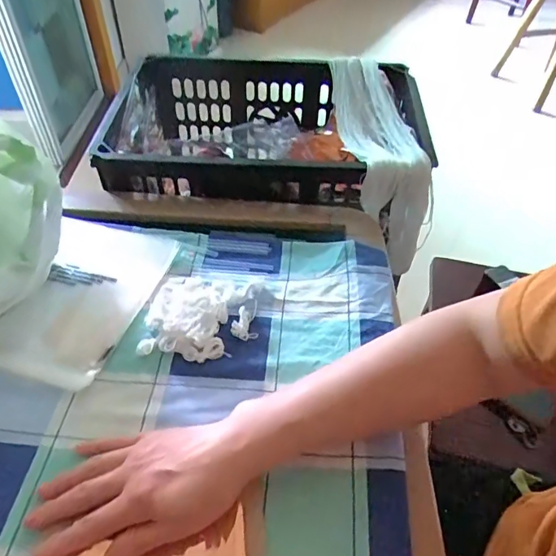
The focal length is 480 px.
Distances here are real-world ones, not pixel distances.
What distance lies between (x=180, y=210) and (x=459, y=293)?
674 mm

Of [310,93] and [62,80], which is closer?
[310,93]

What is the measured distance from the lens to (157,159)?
0.614 metres

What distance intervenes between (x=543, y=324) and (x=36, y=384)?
40.7 cm

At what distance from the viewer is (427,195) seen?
0.618 metres

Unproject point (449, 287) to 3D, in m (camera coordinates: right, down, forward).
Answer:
(0.371, 0.020, 1.030)

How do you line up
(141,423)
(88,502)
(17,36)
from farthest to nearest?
(17,36) > (141,423) > (88,502)

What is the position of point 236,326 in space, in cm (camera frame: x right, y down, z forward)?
(-4.0, 4.7, 46.4)

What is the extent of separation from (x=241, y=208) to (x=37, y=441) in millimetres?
347

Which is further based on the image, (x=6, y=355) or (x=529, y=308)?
(x=6, y=355)

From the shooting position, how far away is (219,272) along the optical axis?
1.748 ft

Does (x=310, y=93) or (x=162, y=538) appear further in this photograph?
(x=310, y=93)

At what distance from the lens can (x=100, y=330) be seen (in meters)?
0.473

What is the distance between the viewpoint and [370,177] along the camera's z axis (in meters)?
0.611

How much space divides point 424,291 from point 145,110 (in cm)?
72.2

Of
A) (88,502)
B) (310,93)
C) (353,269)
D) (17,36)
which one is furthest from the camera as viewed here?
(17,36)

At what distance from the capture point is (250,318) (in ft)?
1.568

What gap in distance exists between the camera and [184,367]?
0.443m

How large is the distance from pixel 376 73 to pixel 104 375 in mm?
613

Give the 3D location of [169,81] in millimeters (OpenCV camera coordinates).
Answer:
(-189, -342, 832)

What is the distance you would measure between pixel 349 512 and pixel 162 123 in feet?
2.412

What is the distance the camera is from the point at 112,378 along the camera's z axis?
1.428 feet

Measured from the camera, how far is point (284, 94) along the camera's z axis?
0.856 m
